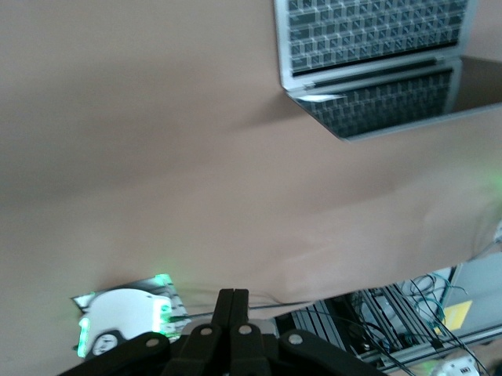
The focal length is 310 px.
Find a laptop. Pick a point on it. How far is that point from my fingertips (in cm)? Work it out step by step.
Where the fingertips would meet: at (234, 306), depth ≈ 16.4 cm
Laptop: at (370, 66), depth ≈ 46.6 cm
Ahead = object depth - fingertip depth = 46.6 - 16.4 = 30.2 cm
Right of the fingertips ≈ 19.1 cm
Down from the fingertips ≈ -25.5 cm
Total distance = √(ahead² + right² + down²) = √(30.2² + 19.1² + (-25.5)²) = 43.9 cm
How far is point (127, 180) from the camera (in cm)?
49.2
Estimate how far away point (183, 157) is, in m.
0.491
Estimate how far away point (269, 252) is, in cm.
65.9
